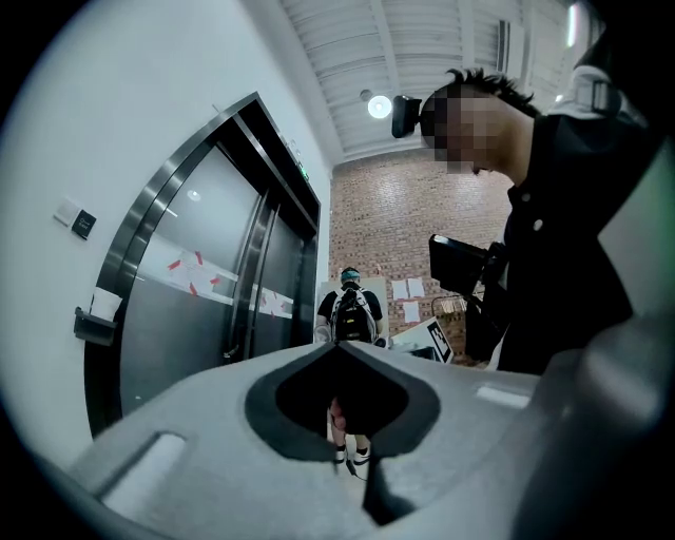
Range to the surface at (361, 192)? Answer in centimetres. 360.4 cm.
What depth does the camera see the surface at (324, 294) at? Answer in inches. 88.0 in.
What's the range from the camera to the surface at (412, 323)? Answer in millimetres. 2126 mm.
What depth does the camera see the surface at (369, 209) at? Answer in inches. 129.6 in.
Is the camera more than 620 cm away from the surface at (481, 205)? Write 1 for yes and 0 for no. 0
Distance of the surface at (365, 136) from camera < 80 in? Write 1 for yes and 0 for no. 0
